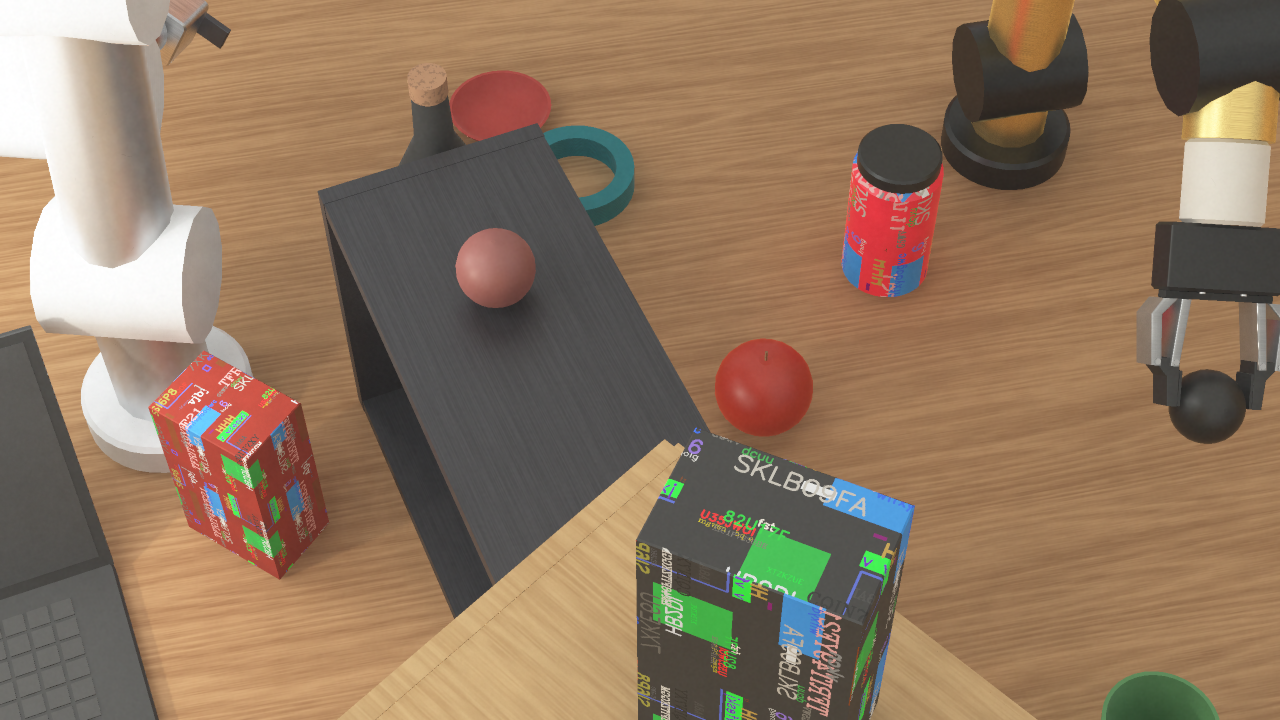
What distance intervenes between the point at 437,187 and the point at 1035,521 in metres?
0.558

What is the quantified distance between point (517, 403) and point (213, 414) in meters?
0.261

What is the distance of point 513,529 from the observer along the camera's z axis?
1288mm

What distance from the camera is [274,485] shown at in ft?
4.898

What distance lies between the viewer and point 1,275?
1769mm

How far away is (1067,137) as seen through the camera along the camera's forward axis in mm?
1823

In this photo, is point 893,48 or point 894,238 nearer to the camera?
point 894,238

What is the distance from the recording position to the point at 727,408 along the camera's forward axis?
5.311 feet

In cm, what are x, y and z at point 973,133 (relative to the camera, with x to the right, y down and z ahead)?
(31.1, -21.1, 182.4)

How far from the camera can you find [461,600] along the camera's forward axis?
154.1 centimetres

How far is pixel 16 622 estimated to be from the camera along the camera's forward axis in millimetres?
1533

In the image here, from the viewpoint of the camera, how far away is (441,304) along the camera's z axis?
1.407 m

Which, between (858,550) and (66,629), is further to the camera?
(66,629)

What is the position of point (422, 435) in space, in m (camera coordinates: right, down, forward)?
(-0.182, 0.063, 1.639)

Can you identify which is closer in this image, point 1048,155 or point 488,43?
point 1048,155

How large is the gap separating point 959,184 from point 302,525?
695mm

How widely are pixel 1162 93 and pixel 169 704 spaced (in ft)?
2.927
